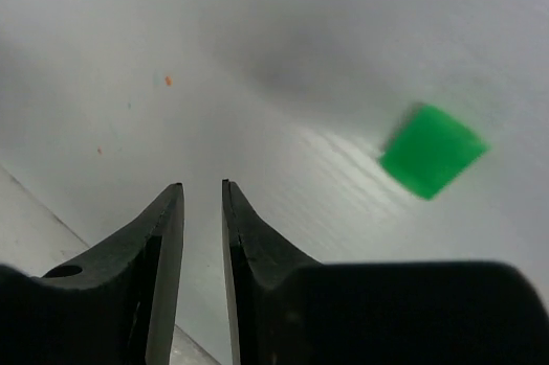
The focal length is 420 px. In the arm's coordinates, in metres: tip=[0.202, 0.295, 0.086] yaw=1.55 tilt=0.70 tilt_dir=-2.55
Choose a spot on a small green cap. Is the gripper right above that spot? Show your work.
Small green cap: pixel (435, 147)
Where the gripper would land: (261, 140)
Gap right in the image ≈ 0.076 m
Gap up in the image ≈ 0.007 m
Image right, in the arm's axes = (cos(yaw), sin(yaw)) = (cos(1.55), sin(1.55)) = (0.021, 1.000)
Image up, in the arm's axes = (-sin(yaw), cos(yaw)) = (-1.000, 0.021)
Move = gap right × image right + gap up × image up = 0.076 × (0.021, 1.000) + 0.007 × (-1.000, 0.021) = (-0.005, 0.076) m
New position = tip + move = (0.202, 0.295) + (-0.005, 0.076) = (0.197, 0.371) m
Length of the move = √((-0.005)² + 0.076²) = 0.076 m
Lined up (within 0.02 m)? 0.076 ≥ 0.02, so no
